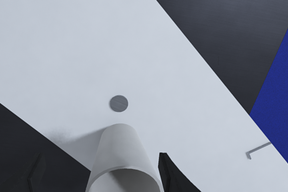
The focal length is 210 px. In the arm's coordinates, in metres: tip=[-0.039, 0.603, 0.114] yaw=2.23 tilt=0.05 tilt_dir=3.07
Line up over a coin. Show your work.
Coin: at (119, 103)
Where the gripper would land: (105, 99)
Gap right in the picture ≈ 0.017 m
Gap up in the picture ≈ -0.004 m
Picture right, in the arm's axes = (cos(yaw), sin(yaw)) = (cos(2.23), sin(2.23)) = (-0.612, 0.790)
Picture up, in the arm's axes = (-sin(yaw), cos(yaw)) = (-0.790, -0.612)
Move = gap right * picture right + gap up * picture up = 0.017 * (-0.612, 0.790) + (-0.004) * (-0.790, -0.612) = (-0.007, 0.016) m
New position = tip + move = (-0.039, 0.603) + (-0.007, 0.016) = (-0.046, 0.619) m
Length of the move = sqrt((-0.007)^2 + 0.016^2) = 0.017 m
Lined up already (within 0.02 m)? 0.017 < 0.02, so yes
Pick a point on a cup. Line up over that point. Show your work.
Cup: at (121, 155)
Where the gripper would land: (105, 99)
Gap right in the picture ≈ 0.016 m
Gap up in the picture ≈ -0.024 m
Picture right, in the arm's axes = (cos(yaw), sin(yaw)) = (cos(2.23), sin(2.23)) = (-0.612, 0.790)
Picture up, in the arm's axes = (-sin(yaw), cos(yaw)) = (-0.790, -0.612)
Move = gap right * picture right + gap up * picture up = 0.016 * (-0.612, 0.790) + (-0.024) * (-0.790, -0.612) = (0.009, 0.027) m
New position = tip + move = (-0.039, 0.603) + (0.009, 0.027) = (-0.030, 0.630) m
Length of the move = sqrt(0.009^2 + 0.027^2) = 0.028 m
Lined up already (within 0.02 m)? 0.028 >= 0.02, so no
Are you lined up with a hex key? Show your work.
Hex key: at (257, 149)
Where the gripper would land: (105, 99)
Gap right in the picture ≈ 0.208 m
Gap up in the picture ≈ -0.075 m
Picture right, in the arm's axes = (cos(yaw), sin(yaw)) = (cos(2.23), sin(2.23)) = (-0.612, 0.790)
Picture up, in the arm's axes = (-sin(yaw), cos(yaw)) = (-0.790, -0.612)
Move = gap right * picture right + gap up * picture up = 0.208 * (-0.612, 0.790) + (-0.075) * (-0.790, -0.612) = (-0.068, 0.210) m
New position = tip + move = (-0.039, 0.603) + (-0.068, 0.210) = (-0.107, 0.813) m
Length of the move = sqrt((-0.068)^2 + 0.210^2) = 0.221 m
Lined up (within 0.02 m)? 0.221 >= 0.02, so no
